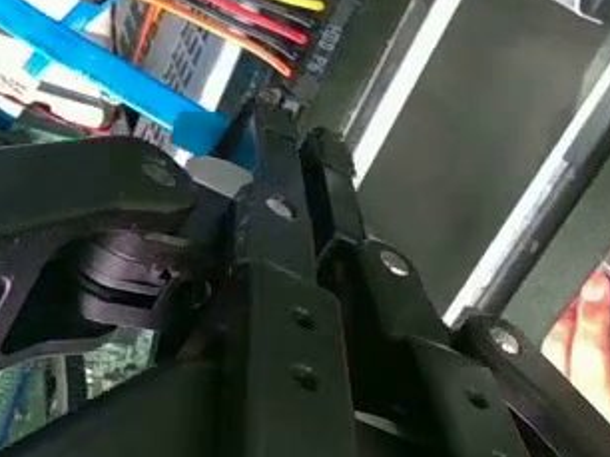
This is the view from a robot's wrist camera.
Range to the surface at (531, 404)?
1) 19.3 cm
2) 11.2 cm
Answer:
2)
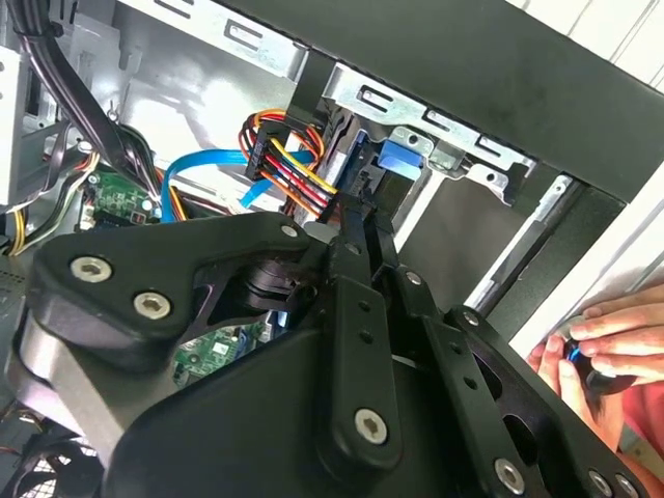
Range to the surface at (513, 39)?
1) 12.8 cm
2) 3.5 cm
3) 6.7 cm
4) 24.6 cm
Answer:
1)
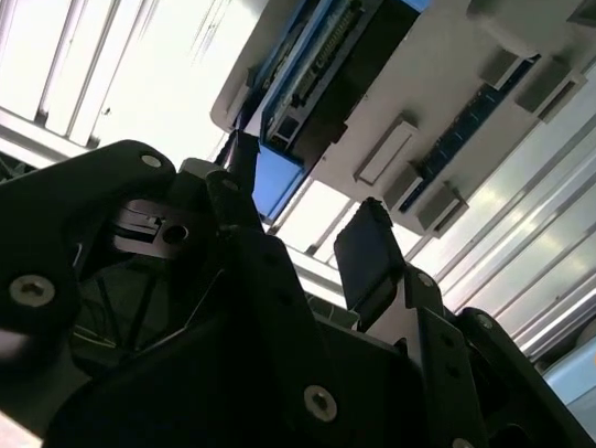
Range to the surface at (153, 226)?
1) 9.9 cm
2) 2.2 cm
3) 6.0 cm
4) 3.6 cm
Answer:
1)
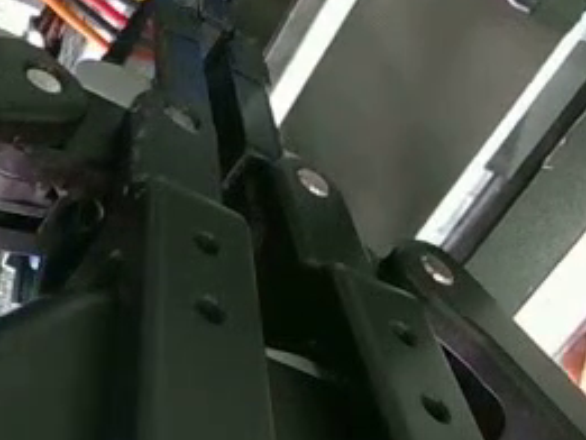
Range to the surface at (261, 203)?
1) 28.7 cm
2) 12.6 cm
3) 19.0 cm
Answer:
2)
